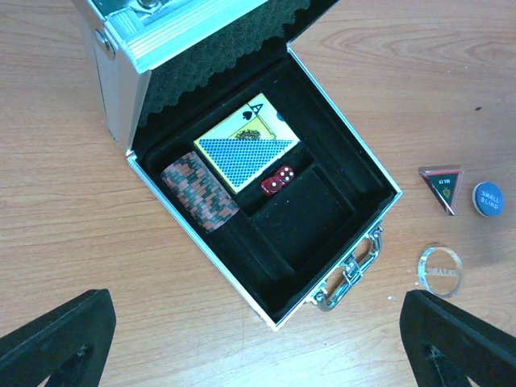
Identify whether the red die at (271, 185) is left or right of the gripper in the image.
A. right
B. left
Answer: A
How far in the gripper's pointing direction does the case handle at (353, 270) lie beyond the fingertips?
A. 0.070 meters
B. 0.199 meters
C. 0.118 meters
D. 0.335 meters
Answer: B
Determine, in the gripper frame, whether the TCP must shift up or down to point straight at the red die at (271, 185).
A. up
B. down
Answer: B
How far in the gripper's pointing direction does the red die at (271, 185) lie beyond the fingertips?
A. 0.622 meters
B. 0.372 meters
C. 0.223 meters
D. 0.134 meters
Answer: C
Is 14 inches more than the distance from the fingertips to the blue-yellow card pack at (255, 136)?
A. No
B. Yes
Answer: B
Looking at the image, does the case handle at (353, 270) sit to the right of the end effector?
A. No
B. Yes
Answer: B
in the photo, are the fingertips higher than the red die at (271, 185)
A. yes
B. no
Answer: B
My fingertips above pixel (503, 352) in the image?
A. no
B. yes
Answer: B
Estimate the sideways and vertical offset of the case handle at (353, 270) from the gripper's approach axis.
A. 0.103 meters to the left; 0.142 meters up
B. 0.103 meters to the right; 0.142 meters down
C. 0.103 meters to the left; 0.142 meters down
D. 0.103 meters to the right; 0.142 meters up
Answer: B
